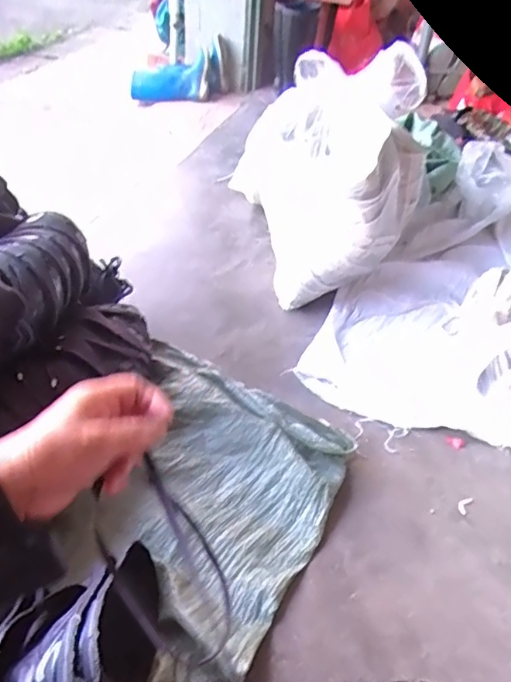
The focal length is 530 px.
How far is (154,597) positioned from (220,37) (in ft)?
7.291

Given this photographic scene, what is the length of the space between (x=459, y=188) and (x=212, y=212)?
740mm

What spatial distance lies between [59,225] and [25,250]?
10.1cm

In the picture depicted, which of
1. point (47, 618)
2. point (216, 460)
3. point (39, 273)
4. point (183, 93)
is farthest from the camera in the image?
point (183, 93)

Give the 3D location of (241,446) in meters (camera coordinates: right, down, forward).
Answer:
(-0.023, 0.183, 0.925)

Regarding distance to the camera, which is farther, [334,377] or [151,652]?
[334,377]

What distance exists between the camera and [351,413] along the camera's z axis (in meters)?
1.040

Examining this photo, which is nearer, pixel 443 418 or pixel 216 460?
pixel 216 460

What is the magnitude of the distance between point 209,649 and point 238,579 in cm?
10.9

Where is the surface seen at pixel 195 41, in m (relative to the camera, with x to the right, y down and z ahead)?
(-0.257, -1.281, 2.282)

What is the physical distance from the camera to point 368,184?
1.143 metres

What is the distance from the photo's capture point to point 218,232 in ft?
5.029

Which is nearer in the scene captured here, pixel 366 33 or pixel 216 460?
pixel 216 460

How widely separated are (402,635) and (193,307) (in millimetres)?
784

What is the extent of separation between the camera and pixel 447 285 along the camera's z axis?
135.5 centimetres

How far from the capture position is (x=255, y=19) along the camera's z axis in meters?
2.288

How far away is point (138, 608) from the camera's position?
26.81 inches

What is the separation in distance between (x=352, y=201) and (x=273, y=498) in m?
0.656

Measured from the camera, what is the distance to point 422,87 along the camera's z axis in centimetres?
124.7

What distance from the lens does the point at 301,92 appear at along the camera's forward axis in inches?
51.97

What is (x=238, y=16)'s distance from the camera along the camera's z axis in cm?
225.4

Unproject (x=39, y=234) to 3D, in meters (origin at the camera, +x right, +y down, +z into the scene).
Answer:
(-0.352, -0.174, 0.871)

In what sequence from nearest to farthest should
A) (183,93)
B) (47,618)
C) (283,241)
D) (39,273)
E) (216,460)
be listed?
(47,618) → (39,273) → (216,460) → (283,241) → (183,93)
